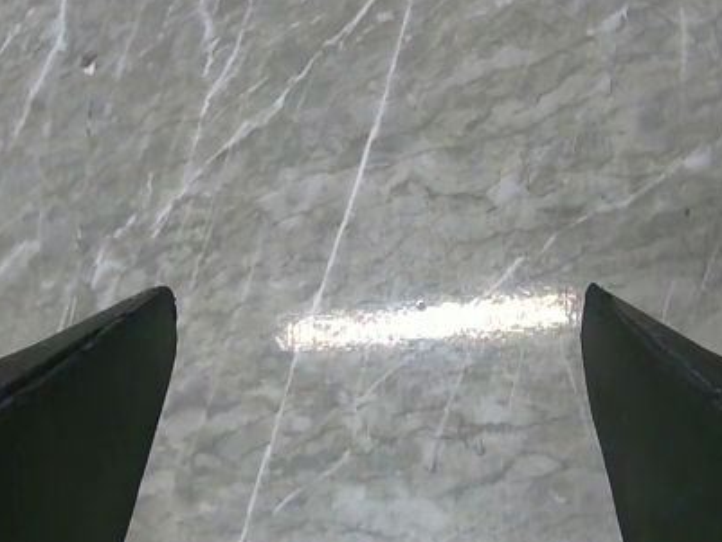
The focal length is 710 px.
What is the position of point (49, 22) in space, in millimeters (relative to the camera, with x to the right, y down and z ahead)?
(-201, -160, 455)

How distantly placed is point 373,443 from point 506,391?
0.199 ft

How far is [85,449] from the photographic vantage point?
0.370 feet

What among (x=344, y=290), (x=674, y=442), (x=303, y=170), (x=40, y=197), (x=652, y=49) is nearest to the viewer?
(x=674, y=442)

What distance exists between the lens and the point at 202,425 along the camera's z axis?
0.337 meters

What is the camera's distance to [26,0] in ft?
1.550

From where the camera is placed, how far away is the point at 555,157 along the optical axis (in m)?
0.269

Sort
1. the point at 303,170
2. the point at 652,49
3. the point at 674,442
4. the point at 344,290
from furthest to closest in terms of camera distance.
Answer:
1. the point at 303,170
2. the point at 344,290
3. the point at 652,49
4. the point at 674,442

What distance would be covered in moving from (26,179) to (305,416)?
25.1 centimetres

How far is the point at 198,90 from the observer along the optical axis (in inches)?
14.73

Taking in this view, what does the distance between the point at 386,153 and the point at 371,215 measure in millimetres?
28

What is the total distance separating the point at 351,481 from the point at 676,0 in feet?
0.743

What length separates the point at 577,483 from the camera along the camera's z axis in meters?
0.248

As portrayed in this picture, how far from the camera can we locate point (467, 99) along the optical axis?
0.960ft

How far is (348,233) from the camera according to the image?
0.312 meters

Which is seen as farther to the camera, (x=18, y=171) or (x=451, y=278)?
(x=18, y=171)

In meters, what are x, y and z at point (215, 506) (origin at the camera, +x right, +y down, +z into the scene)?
(-0.064, 0.104, 0.326)

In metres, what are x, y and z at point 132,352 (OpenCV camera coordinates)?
(-0.041, 0.014, 0.130)

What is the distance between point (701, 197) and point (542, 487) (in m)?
0.117

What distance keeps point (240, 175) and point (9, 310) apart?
177 mm

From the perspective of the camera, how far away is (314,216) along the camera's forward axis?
32.3 cm

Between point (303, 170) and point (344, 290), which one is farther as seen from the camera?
point (303, 170)

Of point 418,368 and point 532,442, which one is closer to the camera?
point 532,442
